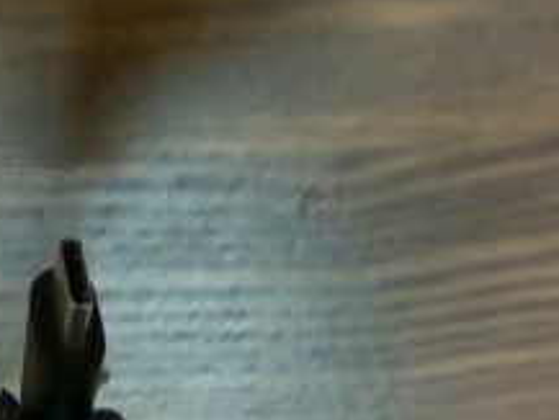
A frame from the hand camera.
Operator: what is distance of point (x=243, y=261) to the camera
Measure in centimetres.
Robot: 13.2cm
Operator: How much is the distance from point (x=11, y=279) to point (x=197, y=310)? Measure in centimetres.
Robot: 3.0cm
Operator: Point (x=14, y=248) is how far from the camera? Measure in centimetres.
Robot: 12.5cm
